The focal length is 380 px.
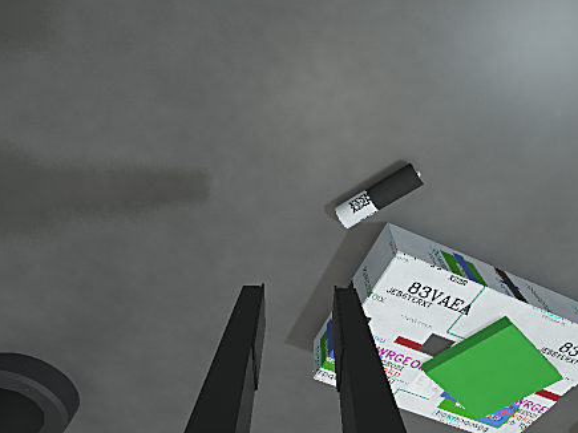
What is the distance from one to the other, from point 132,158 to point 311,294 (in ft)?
0.473

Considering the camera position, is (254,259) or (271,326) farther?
(271,326)

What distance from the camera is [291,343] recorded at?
0.283 meters

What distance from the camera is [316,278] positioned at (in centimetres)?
25.4

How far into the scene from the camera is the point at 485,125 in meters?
0.202

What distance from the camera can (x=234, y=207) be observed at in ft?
0.769

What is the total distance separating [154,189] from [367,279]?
0.461ft

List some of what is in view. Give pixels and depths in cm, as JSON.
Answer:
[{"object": "battery", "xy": [379, 195], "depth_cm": 21.0}, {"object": "box", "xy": [448, 308], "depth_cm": 21.6}, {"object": "tile", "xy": [492, 369], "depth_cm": 22.6}]

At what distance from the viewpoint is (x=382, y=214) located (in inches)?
9.06

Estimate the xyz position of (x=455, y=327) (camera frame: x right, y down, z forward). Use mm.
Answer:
(99, 66, 222)

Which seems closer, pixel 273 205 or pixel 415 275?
pixel 415 275

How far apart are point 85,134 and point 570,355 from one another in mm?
318

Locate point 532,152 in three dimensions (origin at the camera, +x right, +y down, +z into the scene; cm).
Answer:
(13.5, -3.6, 20.7)

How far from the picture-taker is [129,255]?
0.838ft

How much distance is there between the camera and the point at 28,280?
27.1cm

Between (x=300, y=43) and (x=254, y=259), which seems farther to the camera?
(x=254, y=259)

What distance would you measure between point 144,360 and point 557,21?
1.123 feet

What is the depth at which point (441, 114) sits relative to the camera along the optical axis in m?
0.201
